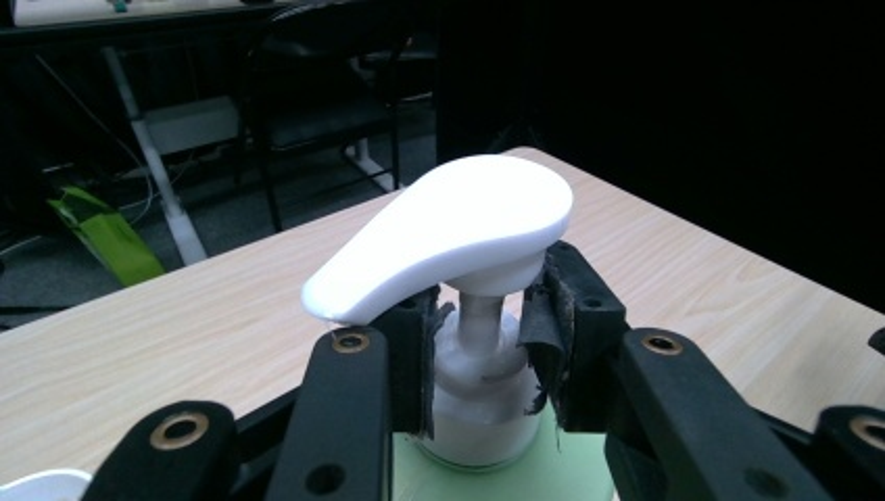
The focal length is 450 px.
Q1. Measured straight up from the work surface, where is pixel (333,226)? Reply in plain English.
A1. Its height is 0.0 cm.

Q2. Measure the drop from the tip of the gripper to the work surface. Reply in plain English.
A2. The tips are 22.1 cm up.

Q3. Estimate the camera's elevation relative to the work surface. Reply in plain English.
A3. It's 29.8 cm up.

